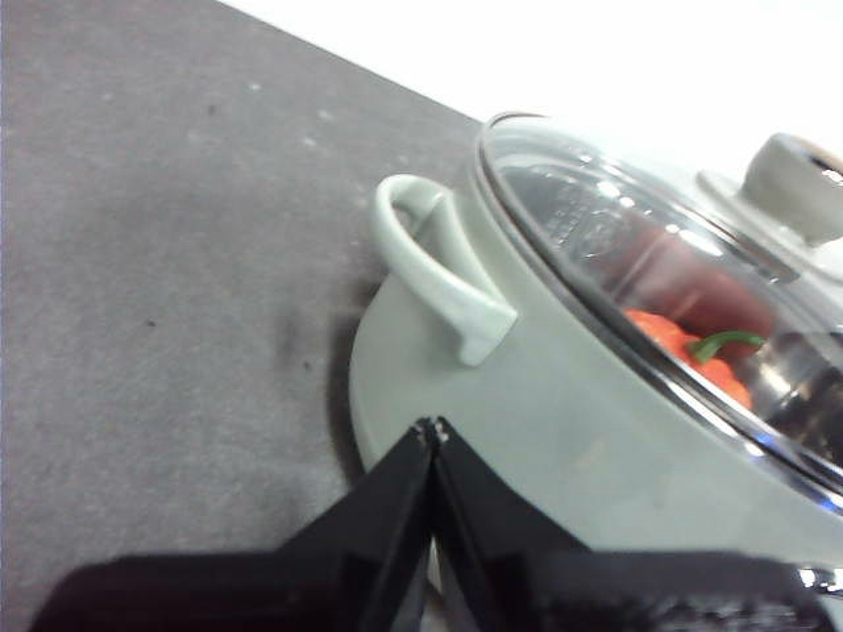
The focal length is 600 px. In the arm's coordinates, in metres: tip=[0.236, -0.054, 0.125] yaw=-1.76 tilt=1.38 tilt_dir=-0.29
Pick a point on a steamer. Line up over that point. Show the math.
Steamer: pixel (553, 420)
Spot straight below the gripper: below the image
Offset right in the image ≈ 0.044 m
Offset up in the image ≈ 0.044 m
Image right, in the arm's axes = (cos(yaw), sin(yaw)) = (cos(-1.76), sin(-1.76)) = (-0.188, -0.982)
Image up, in the arm's axes = (-sin(yaw), cos(yaw)) = (0.982, -0.188)
Move = offset right × image right + offset up × image up = 0.044 × (-0.188, -0.982) + 0.044 × (0.982, -0.188) = (0.035, -0.051) m
Goal = tip + move = (0.236, -0.054) + (0.035, -0.051) = (0.271, -0.105) m
Distance to move = √(0.035² + (-0.051)²) = 0.062 m
Lined up already (within 0.02 m)? 0.062 ≥ 0.02, so no
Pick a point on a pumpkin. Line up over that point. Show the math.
Pumpkin: pixel (692, 349)
Spot straight below the gripper: below the image
Offset right in the image ≈ 0.144 m
Offset up in the image ≈ 0.144 m
Image right, in the arm's axes = (cos(yaw), sin(yaw)) = (cos(-1.76), sin(-1.76)) = (-0.188, -0.982)
Image up, in the arm's axes = (-sin(yaw), cos(yaw)) = (0.982, -0.188)
Move = offset right × image right + offset up × image up = 0.144 × (-0.188, -0.982) + 0.144 × (0.982, -0.188) = (0.114, -0.168) m
Goal = tip + move = (0.236, -0.054) + (0.114, -0.168) = (0.350, -0.222) m
Distance to move = √(0.114² + (-0.168)²) = 0.203 m
Lined up already (within 0.02 m)? 0.203 ≥ 0.02, so no
